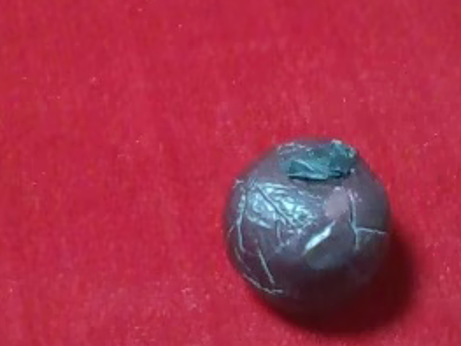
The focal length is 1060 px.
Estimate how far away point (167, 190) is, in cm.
43.7
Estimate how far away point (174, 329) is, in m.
0.402
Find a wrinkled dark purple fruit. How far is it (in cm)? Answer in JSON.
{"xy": [307, 216], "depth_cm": 36.7}
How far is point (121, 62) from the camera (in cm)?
47.2
